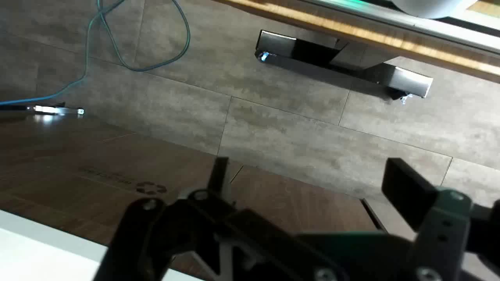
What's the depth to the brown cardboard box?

27.6 inches

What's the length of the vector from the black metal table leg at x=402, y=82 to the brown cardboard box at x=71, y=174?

40.5 inches

